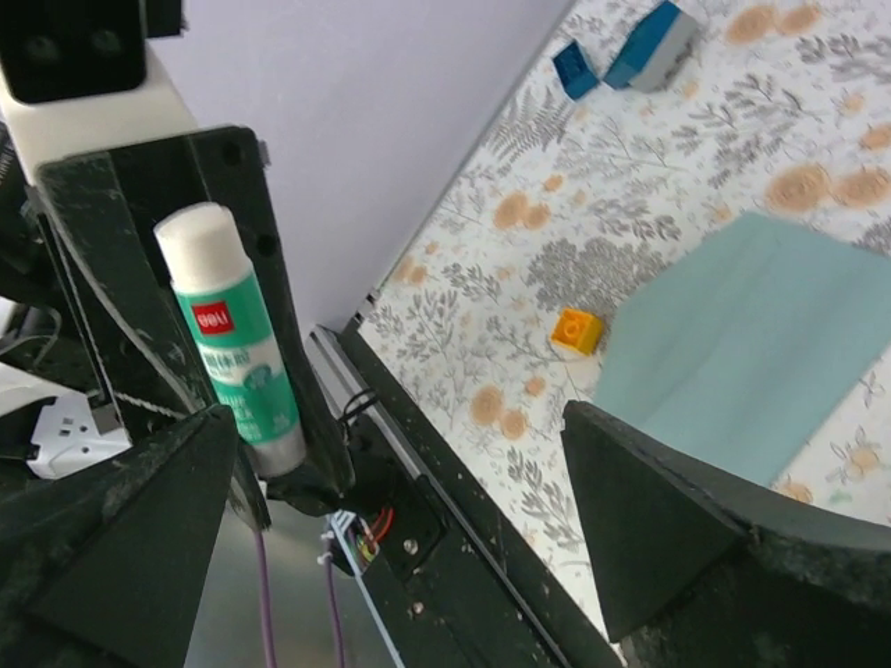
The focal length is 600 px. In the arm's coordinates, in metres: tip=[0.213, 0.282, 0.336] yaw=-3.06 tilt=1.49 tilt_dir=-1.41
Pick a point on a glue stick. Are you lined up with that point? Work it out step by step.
Glue stick: pixel (212, 274)
Where the gripper would land if lowered vertically: (821, 592)
Offset right in the image: about -0.007 m
Offset up in the image: about 0.020 m
Image right, in the arm's axes = (cos(yaw), sin(yaw)) = (cos(-3.06), sin(-3.06)) = (-0.997, -0.082)
Image up, in the arm's axes = (-sin(yaw), cos(yaw)) = (0.082, -0.997)
Move = offset right * image right + offset up * image up = -0.007 * (-0.997, -0.082) + 0.020 * (0.082, -0.997) = (0.009, -0.019) m
Goal = tip + move = (0.213, 0.282) + (0.009, -0.019) = (0.222, 0.263) m
Distance to move = sqrt(0.009^2 + (-0.019)^2) = 0.021 m
Lined up (within 0.02 m)? 0.021 >= 0.02, so no
